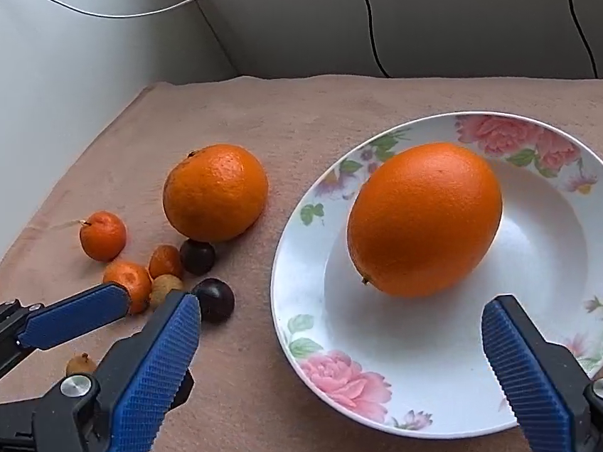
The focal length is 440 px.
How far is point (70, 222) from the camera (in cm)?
37.9
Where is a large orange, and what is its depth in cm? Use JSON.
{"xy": [424, 219], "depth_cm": 16.9}
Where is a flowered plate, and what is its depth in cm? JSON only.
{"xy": [404, 367], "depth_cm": 18.0}
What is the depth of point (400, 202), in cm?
17.3
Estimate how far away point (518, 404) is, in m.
0.080
